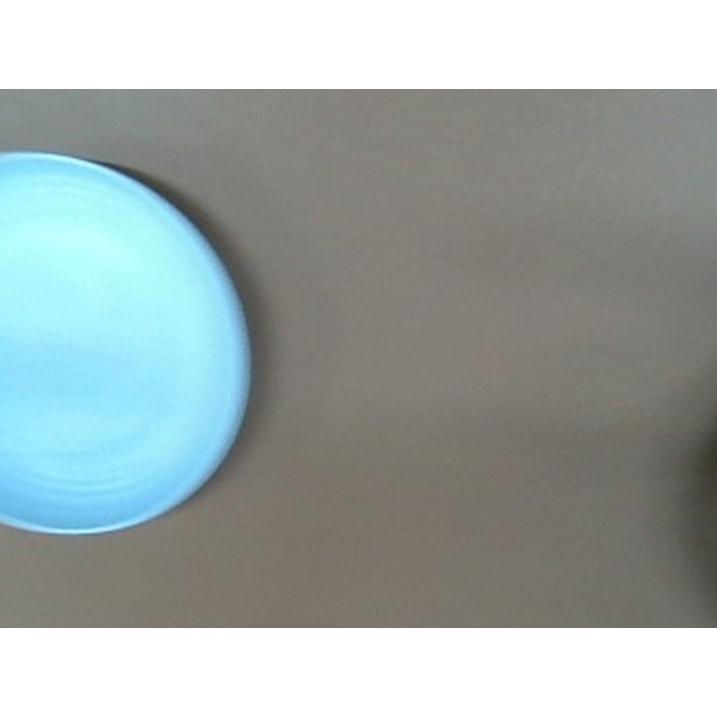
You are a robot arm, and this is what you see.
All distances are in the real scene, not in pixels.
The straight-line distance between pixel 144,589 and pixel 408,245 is 251 mm.
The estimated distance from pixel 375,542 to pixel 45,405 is 198 mm.
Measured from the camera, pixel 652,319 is 425 mm away.
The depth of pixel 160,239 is 413 mm.
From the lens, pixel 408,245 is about 420 mm away.
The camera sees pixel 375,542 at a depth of 461 mm.
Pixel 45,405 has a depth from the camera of 443 mm.
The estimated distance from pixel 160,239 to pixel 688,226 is 266 mm.
